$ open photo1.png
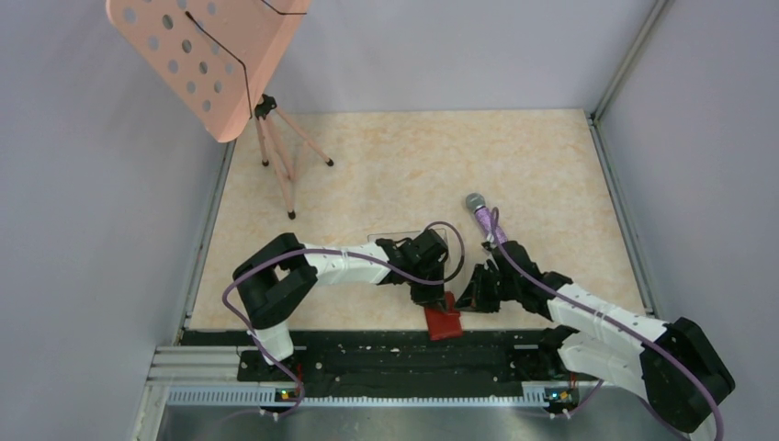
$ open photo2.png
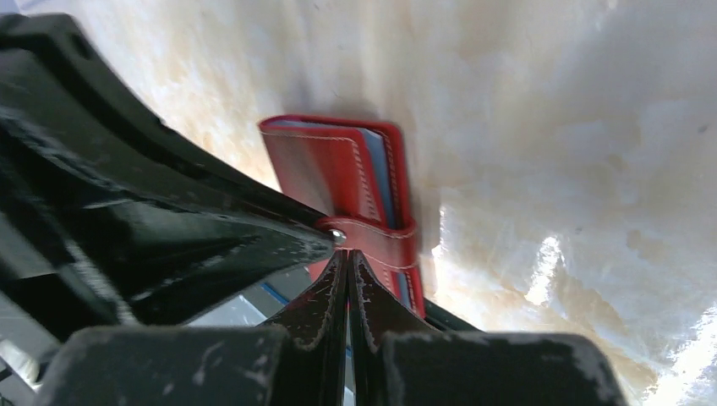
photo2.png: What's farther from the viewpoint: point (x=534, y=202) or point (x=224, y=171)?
point (x=224, y=171)

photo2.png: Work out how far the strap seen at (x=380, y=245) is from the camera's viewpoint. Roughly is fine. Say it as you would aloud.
fifteen centimetres

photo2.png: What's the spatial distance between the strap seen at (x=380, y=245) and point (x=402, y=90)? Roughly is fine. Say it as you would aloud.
six centimetres

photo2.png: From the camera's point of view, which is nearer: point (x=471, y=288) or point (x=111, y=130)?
point (x=111, y=130)

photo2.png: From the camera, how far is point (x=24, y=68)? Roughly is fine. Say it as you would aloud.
eight centimetres

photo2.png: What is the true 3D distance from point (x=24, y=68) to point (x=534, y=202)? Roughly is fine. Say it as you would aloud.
fourteen centimetres

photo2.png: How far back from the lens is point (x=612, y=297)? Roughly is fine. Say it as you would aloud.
eleven centimetres

